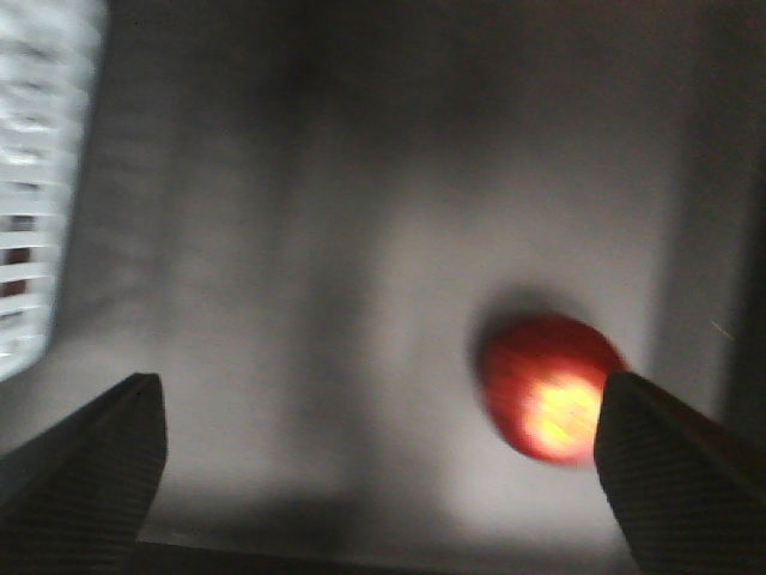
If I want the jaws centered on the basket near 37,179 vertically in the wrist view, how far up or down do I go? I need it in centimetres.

up 0.9

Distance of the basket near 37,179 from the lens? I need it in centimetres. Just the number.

28.4

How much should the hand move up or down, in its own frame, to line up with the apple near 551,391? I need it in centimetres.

down 8.0

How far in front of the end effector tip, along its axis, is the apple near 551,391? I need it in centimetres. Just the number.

13.5

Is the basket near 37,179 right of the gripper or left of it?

left

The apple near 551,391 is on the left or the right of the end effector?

right

